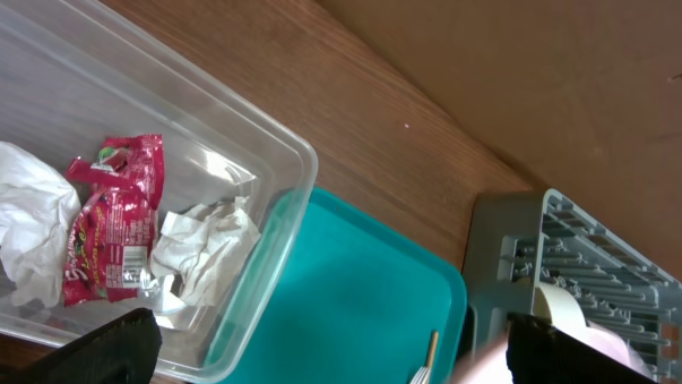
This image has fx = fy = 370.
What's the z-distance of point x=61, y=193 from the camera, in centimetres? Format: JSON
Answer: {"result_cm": 25.8}
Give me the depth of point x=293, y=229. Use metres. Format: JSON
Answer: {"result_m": 0.275}
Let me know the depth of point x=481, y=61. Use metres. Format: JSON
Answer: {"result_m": 0.442}
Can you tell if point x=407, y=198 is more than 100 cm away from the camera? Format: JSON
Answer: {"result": false}
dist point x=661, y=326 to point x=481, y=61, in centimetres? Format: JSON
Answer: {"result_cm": 64.6}
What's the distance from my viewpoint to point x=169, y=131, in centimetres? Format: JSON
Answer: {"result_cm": 33.6}
